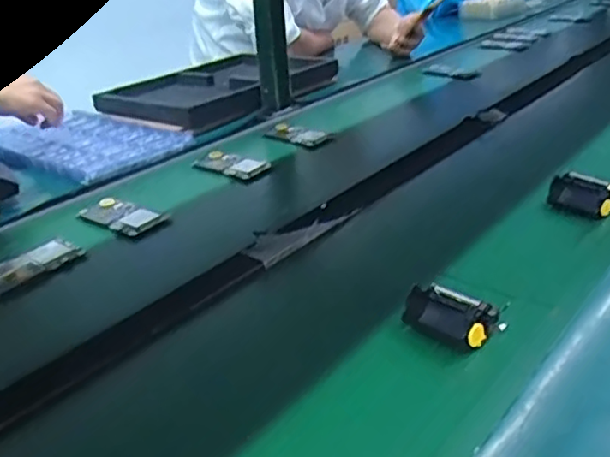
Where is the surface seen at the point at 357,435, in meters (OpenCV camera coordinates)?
(0.041, 0.159, 0.474)

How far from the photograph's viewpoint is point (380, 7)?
1.813 meters

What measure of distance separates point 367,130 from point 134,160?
75.2cm

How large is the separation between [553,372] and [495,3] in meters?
1.887

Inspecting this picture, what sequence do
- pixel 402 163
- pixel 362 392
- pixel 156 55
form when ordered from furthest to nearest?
1. pixel 156 55
2. pixel 402 163
3. pixel 362 392

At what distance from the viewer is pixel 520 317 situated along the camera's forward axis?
21.92 inches

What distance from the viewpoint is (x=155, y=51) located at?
1.996 meters

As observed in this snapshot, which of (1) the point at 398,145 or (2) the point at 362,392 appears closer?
(2) the point at 362,392

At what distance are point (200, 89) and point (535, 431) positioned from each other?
1029mm

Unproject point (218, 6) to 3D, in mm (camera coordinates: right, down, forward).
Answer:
(-227, -581, 1610)

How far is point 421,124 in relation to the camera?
152.6 cm

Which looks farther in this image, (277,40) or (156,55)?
(156,55)

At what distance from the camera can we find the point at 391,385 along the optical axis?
0.513 meters

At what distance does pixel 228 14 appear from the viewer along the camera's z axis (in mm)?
1547

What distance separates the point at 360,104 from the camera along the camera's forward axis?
1516 mm

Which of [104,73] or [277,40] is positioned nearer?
[277,40]

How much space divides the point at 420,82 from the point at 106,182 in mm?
852

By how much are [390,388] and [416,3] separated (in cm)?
202.6

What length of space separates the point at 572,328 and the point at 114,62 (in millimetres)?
1808

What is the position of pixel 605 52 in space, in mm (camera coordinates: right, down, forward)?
(752, -441, 1542)

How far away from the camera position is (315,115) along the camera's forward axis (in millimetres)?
1554

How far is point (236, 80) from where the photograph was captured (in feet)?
4.164

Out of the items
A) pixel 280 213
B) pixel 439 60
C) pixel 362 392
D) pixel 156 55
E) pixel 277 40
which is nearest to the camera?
pixel 362 392
